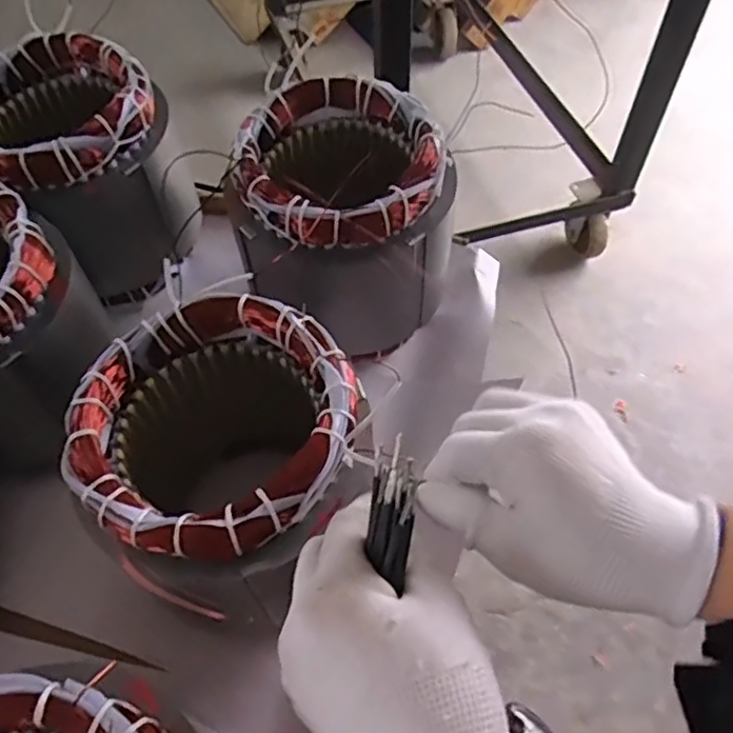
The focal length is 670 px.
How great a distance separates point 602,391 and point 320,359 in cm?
141.9

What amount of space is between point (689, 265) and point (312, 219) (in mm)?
1642

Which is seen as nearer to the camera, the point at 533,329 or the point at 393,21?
the point at 393,21

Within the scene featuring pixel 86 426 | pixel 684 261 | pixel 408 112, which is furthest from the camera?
pixel 684 261

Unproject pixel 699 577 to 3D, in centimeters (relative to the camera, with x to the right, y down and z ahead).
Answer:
(12.8, 8.1, 25.8)

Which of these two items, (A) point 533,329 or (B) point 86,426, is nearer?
(B) point 86,426

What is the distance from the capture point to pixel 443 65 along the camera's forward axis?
2299 mm

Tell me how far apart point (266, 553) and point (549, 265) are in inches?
59.68

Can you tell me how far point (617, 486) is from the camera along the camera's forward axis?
0.861 feet

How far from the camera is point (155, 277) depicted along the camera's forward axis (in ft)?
1.804

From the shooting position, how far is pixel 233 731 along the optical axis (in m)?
0.380

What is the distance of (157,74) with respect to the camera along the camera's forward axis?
2292 millimetres

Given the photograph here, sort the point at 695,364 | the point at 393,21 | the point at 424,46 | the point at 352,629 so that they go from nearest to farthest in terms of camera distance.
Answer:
1. the point at 352,629
2. the point at 393,21
3. the point at 695,364
4. the point at 424,46

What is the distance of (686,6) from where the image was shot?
1188 mm

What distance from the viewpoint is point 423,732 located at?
21.6cm

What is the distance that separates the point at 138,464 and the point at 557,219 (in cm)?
143.2

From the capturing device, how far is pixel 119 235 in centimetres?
51.3

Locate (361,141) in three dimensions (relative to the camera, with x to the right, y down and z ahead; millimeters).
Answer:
(-3, -162, 483)

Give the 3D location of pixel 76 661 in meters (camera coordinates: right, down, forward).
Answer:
(-0.177, 0.180, 0.407)

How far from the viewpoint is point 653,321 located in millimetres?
1688

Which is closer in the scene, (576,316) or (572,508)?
(572,508)

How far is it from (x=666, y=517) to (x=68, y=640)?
14.02 inches

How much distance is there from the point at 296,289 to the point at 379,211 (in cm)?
10.5
